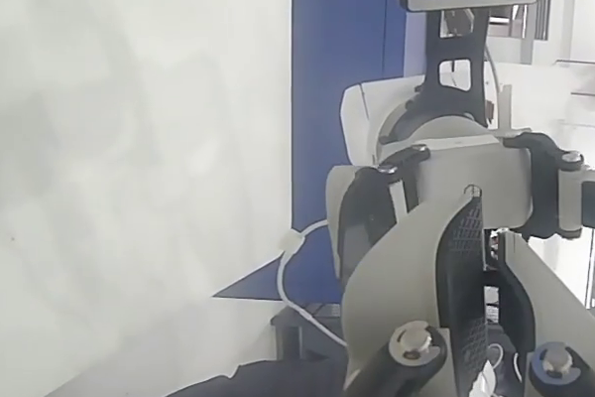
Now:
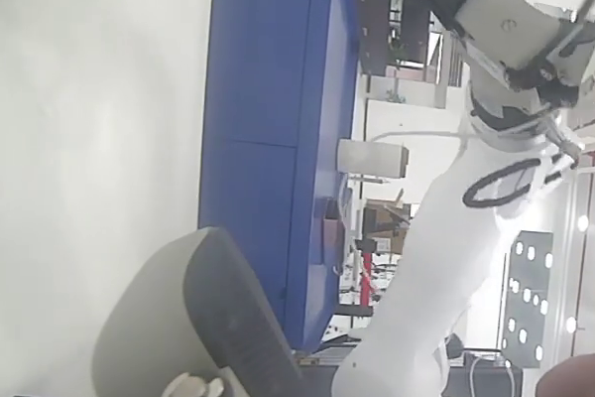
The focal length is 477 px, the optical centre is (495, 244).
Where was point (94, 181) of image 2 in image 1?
[184, 143]
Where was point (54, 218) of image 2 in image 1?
[146, 180]
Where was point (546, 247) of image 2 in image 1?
out of view
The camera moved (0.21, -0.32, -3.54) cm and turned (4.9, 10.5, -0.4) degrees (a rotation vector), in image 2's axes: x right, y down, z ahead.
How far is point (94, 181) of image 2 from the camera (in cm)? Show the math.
In image 1: (184, 143)
Lens distortion: too large to triangulate
Depth ≈ 38.8 cm
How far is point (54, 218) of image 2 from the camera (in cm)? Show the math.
In image 1: (146, 180)
Lens distortion: too large to triangulate
Depth ≈ 33.9 cm
